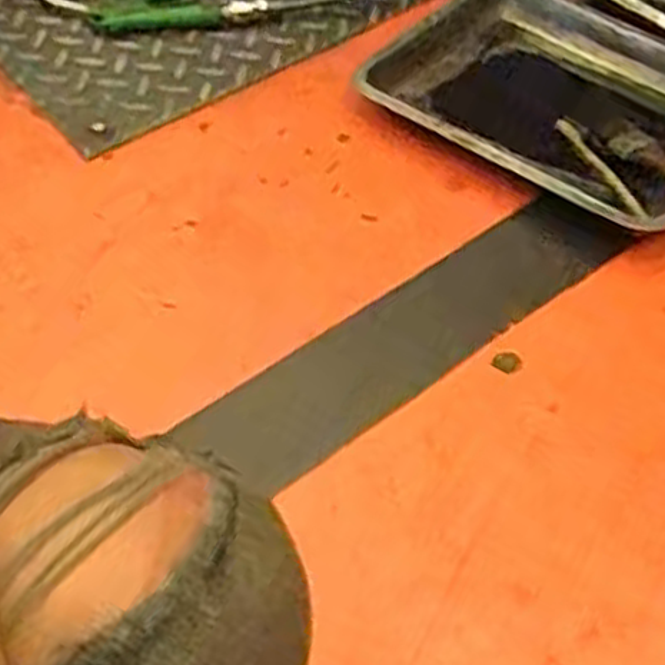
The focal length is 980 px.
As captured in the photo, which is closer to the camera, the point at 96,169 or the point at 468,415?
the point at 468,415

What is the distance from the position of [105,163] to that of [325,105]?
218 mm

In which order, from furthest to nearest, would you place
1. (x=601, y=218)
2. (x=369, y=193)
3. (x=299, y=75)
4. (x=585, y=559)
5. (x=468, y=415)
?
(x=299, y=75) → (x=369, y=193) → (x=601, y=218) → (x=468, y=415) → (x=585, y=559)

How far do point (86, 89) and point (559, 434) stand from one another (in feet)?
2.044

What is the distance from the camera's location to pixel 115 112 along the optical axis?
3.361ft

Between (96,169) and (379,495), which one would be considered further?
(96,169)

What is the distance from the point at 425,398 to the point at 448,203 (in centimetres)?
21.8

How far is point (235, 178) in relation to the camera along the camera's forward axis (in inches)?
37.63

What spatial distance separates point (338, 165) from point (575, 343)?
0.985 ft

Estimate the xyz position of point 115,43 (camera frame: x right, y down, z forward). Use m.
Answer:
(-0.230, -0.309, 1.082)

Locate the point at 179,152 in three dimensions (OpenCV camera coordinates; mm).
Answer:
(-148, -177, 989)

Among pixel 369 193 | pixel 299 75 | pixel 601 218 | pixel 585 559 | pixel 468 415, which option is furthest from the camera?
pixel 299 75

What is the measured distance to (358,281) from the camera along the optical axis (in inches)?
32.64

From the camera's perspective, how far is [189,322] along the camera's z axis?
2.728 feet

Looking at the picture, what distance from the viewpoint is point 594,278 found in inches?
32.42

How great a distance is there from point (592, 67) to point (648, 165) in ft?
0.653

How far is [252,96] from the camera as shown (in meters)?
1.014

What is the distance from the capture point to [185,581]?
0.844 ft

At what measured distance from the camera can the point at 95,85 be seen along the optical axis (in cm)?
104.8

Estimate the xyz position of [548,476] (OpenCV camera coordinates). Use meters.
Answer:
(0.159, 0.107, 0.713)

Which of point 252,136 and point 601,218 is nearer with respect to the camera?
point 601,218

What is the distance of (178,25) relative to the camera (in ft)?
3.619

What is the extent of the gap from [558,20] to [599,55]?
60 mm
